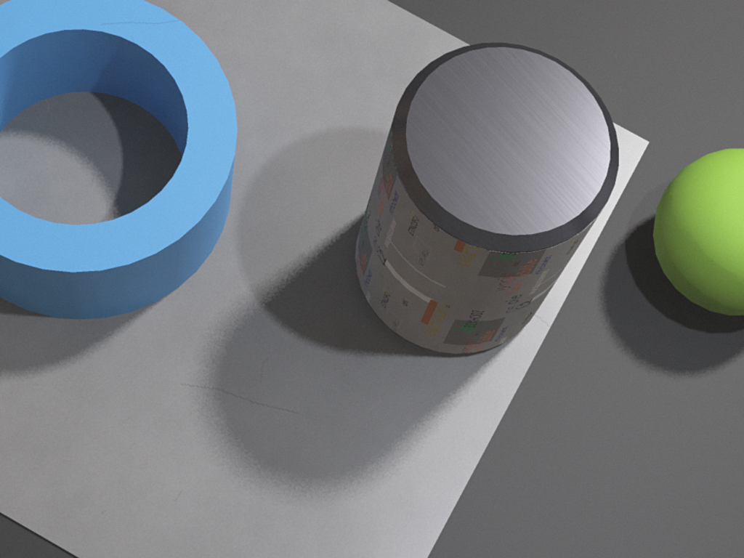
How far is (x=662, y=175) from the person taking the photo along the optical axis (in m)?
0.632

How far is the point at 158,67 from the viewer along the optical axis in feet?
1.878

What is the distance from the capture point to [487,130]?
50.3 cm

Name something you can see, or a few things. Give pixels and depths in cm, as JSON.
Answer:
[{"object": "can", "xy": [483, 195], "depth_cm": 49.5}]

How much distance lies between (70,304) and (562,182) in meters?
0.184

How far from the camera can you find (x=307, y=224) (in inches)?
23.78

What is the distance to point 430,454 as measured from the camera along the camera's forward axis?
0.578 metres

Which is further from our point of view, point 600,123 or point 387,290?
point 387,290

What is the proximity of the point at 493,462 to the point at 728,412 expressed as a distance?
0.306 feet

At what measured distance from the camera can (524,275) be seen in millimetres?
516

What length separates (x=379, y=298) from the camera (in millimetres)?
576

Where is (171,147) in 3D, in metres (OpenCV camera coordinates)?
(-0.077, -0.051, 0.608)

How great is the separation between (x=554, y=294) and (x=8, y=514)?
0.217 metres

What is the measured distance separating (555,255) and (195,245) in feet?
0.440

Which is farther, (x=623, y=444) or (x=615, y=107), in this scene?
(x=615, y=107)

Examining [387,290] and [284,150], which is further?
[284,150]

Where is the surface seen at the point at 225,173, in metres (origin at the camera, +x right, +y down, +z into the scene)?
(-0.051, -0.037, 0.555)

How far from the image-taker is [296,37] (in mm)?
632
